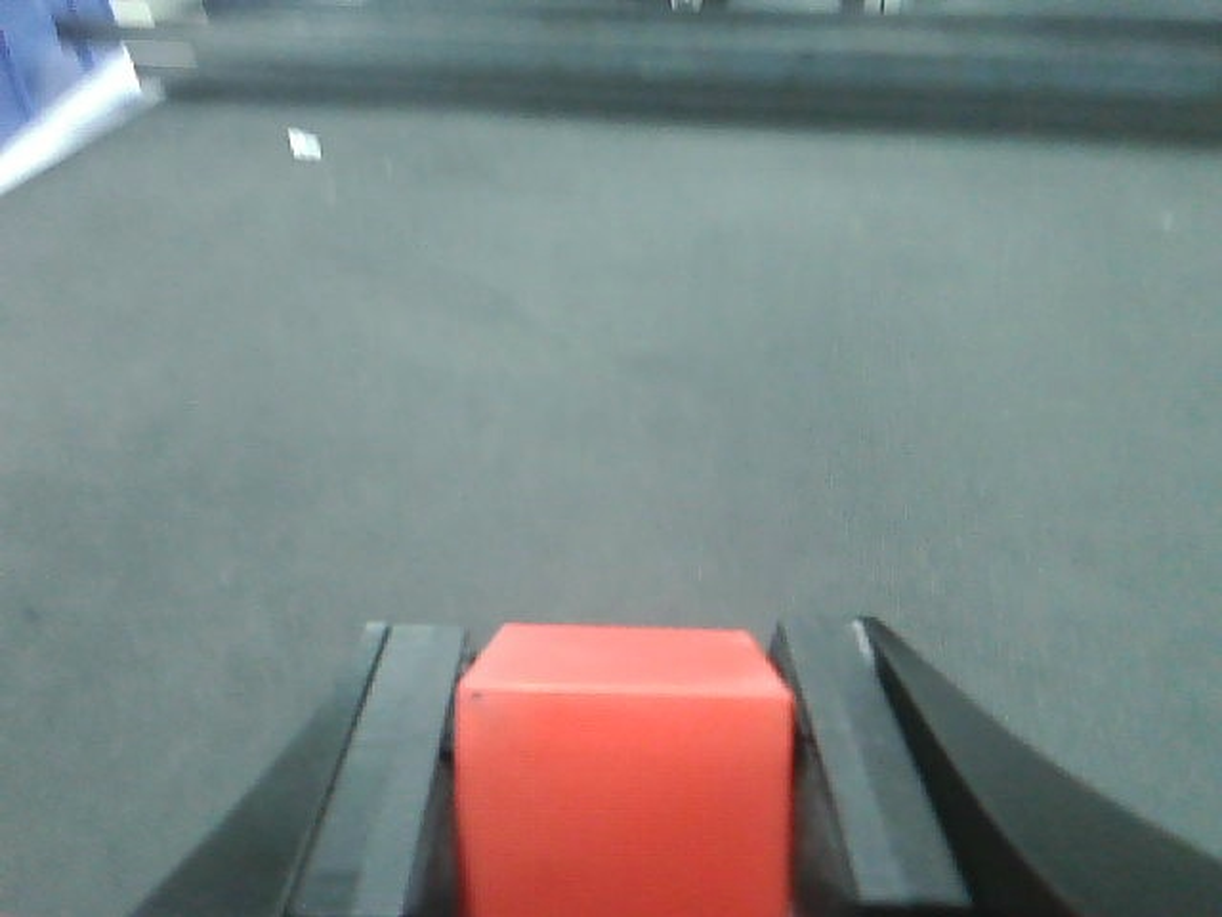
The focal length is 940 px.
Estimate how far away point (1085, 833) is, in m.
0.072
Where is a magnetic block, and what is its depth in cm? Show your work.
Location: (623, 774)
Opposite edges: (455, 769), (793, 769)
Apparent size = 793 - 455 = 338 px
True size: about 3.4 cm
Distance from the camera = focal length * true size / apparent size = 940 * 3.4 / 338 = 9.5 cm
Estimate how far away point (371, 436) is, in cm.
60.2
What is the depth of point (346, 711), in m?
0.095
